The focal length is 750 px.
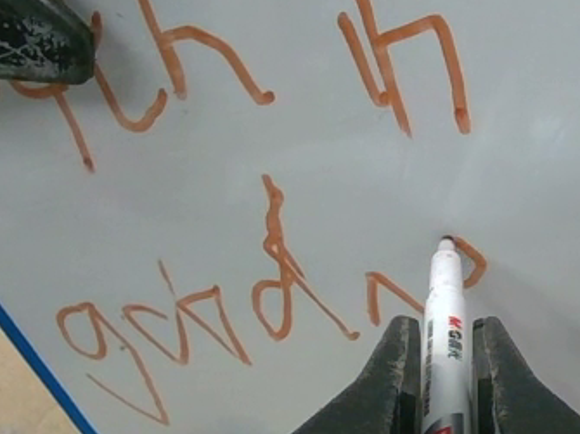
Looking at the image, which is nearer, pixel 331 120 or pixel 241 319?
pixel 331 120

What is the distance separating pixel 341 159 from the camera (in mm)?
198

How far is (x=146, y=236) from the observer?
0.236 meters

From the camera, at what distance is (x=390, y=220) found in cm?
20.5

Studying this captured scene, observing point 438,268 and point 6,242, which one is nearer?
point 438,268

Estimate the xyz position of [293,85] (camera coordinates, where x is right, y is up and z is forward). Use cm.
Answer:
(0.2, 3.2, 18.9)

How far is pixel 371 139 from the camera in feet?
0.628

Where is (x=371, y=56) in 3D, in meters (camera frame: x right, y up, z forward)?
(0.019, 0.038, 0.178)

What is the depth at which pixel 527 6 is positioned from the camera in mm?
159

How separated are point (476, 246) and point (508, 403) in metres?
0.102

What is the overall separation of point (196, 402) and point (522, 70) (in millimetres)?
171

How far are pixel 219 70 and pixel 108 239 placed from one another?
0.073 m

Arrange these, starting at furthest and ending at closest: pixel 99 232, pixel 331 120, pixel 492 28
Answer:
pixel 99 232
pixel 331 120
pixel 492 28

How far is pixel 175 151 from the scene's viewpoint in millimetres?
213

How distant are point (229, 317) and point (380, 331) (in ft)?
0.160

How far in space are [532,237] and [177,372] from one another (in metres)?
0.136

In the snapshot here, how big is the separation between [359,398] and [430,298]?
0.051m

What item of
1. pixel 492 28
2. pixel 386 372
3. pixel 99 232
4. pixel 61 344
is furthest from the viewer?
pixel 61 344

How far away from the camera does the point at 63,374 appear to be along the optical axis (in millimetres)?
288

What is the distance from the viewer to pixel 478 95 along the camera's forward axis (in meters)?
0.175

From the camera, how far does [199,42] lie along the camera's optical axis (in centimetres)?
19.0

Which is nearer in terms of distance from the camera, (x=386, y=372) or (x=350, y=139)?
(x=386, y=372)

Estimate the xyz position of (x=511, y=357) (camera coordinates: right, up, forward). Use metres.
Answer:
(0.038, -0.024, 0.125)
